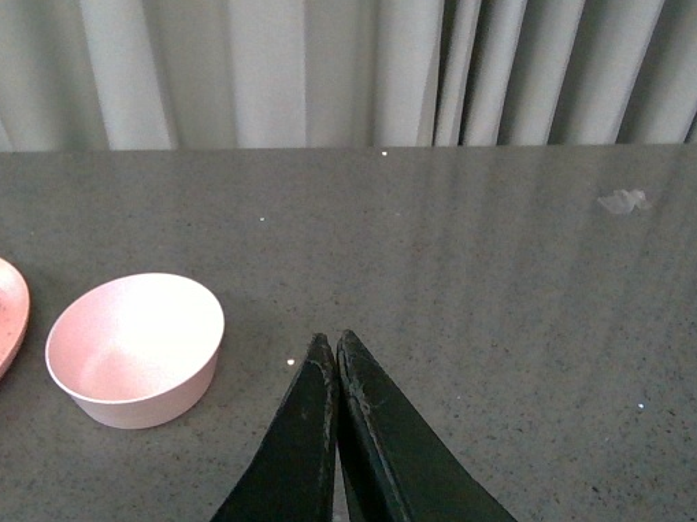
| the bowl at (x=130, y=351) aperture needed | 0.120 m |
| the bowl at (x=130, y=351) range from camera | 0.413 m |
